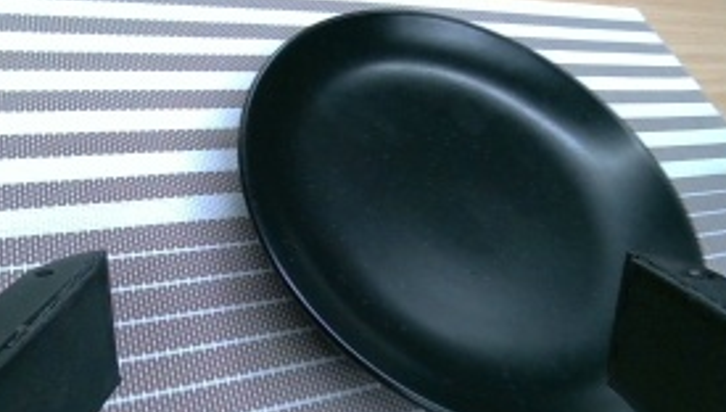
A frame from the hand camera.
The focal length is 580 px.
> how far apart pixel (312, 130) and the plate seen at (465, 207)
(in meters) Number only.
0.076
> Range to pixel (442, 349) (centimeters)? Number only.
21.4
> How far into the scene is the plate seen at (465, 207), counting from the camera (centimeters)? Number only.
26.2
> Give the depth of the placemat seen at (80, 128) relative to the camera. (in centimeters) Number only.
21.8
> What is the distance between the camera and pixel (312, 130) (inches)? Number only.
9.8
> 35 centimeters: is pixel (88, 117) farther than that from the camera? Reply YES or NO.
NO
